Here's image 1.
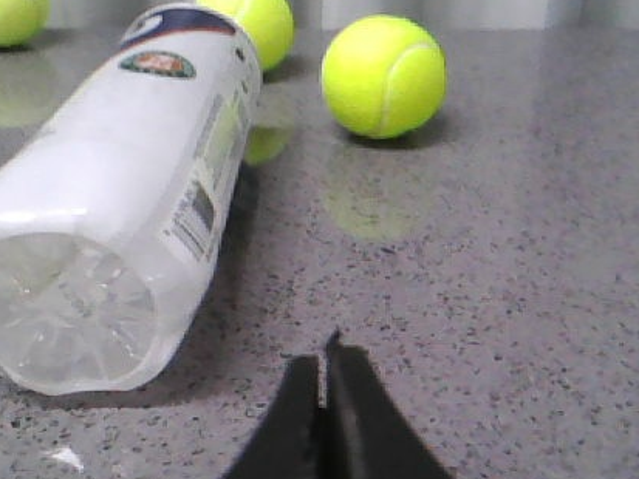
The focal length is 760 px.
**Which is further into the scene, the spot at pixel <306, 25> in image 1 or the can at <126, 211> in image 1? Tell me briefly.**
The spot at pixel <306, 25> in image 1 lies farther out.

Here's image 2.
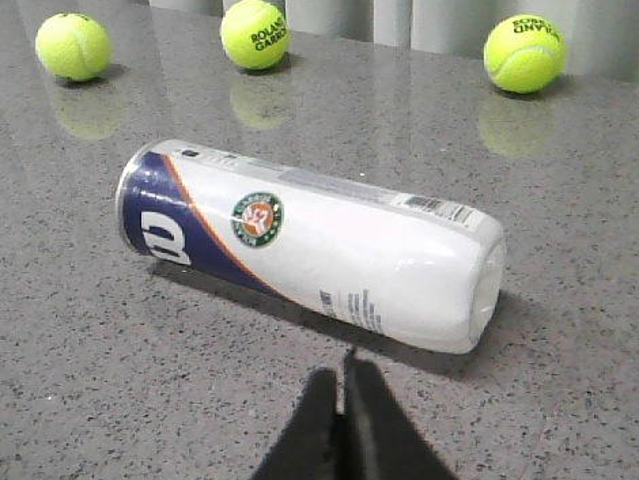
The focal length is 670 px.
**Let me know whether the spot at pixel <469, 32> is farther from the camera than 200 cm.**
no

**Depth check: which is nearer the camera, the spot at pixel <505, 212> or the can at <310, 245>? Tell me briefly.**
Should be the can at <310, 245>.

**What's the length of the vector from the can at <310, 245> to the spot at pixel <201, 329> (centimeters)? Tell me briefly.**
Best guess: 9.1 cm.

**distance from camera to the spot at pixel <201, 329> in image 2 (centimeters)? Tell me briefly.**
36.7 cm.

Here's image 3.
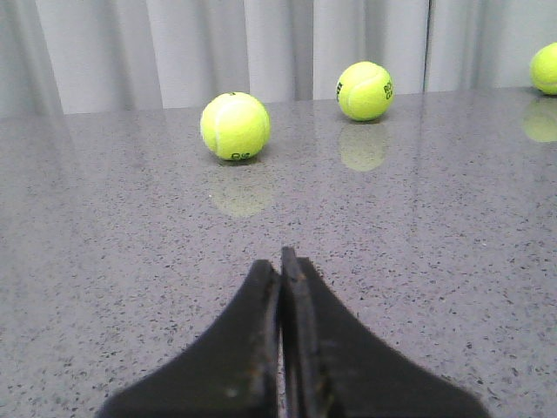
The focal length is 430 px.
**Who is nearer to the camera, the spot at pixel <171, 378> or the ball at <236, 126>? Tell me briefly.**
The closer one is the spot at pixel <171, 378>.

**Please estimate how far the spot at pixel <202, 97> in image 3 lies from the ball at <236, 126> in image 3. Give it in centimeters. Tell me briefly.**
~28.7 cm

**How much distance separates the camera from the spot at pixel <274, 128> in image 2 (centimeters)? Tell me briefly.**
Somewhere near 57.5 cm.

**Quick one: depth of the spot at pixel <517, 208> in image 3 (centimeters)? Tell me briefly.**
Estimated at 31.1 cm.

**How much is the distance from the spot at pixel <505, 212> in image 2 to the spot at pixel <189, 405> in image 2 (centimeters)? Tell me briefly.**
Best guess: 24.5 cm.

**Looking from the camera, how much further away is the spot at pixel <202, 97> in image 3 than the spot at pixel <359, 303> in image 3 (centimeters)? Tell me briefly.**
44.4 cm.

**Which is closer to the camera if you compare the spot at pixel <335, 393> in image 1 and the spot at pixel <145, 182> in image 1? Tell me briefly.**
The spot at pixel <335, 393> in image 1 is closer.

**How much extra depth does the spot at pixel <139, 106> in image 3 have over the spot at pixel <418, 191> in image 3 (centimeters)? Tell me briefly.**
Depth difference is 34.6 cm.

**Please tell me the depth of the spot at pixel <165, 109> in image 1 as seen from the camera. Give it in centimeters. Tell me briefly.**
The camera is 26.0 cm from the spot at pixel <165, 109> in image 1.

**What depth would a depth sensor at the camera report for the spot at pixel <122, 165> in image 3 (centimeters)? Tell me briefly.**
Estimated at 46.7 cm.

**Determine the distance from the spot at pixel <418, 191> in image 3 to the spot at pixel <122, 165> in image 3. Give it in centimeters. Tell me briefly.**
I get 30.9 cm.

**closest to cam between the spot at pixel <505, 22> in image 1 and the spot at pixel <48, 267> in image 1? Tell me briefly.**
The spot at pixel <48, 267> in image 1 is closer to the camera.

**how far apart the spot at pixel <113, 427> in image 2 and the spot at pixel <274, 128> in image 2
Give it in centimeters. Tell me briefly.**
It's about 32.2 cm.

